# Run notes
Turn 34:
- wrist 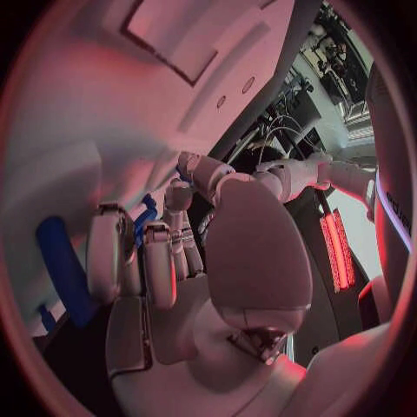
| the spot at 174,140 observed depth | 111 mm |
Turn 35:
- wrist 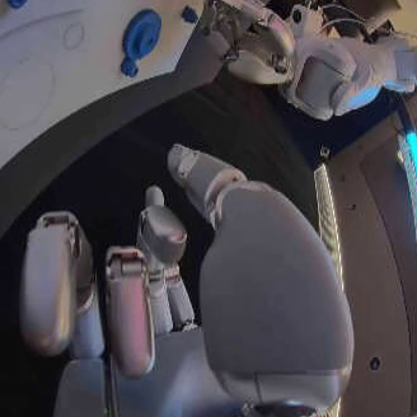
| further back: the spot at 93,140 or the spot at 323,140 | the spot at 323,140 |
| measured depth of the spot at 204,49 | 377 mm |
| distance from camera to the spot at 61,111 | 146 mm |
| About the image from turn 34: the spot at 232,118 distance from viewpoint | 181 mm |
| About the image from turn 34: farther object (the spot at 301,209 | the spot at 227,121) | the spot at 301,209 |
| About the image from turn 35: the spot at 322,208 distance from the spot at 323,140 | 753 mm |
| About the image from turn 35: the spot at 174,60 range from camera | 307 mm |
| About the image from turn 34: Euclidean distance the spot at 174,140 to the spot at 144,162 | 36 mm |
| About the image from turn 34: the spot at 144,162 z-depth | 97 mm |
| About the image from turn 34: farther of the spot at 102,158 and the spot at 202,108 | the spot at 202,108 |
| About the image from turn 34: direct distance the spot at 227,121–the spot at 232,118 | 17 mm |
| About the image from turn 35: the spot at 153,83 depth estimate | 310 mm |
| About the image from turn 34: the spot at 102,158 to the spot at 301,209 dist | 3047 mm |
